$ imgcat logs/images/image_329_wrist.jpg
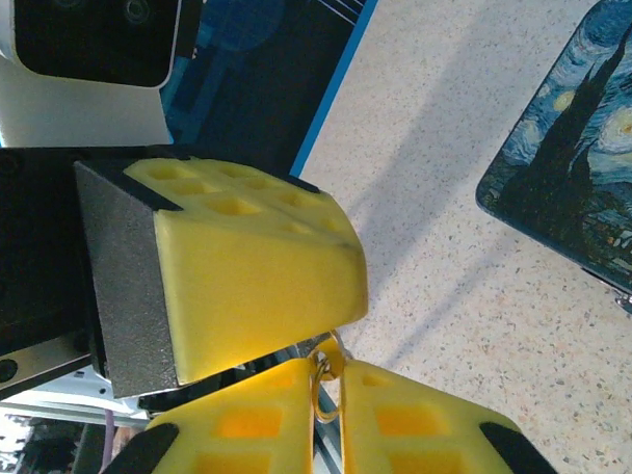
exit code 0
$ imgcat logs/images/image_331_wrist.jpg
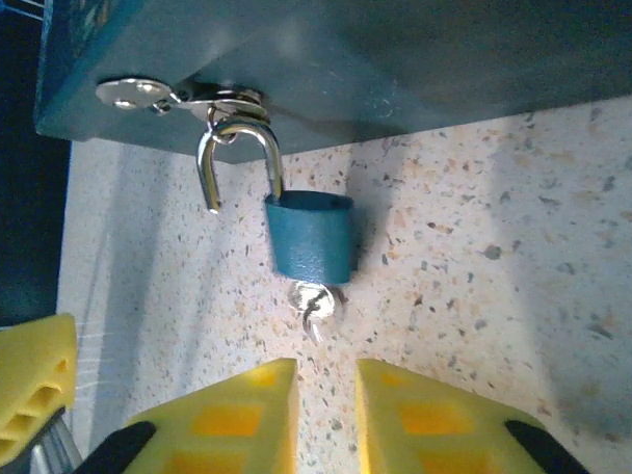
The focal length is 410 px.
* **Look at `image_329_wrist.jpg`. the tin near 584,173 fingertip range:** 16 cm
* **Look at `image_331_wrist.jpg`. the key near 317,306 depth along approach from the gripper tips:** 4 cm
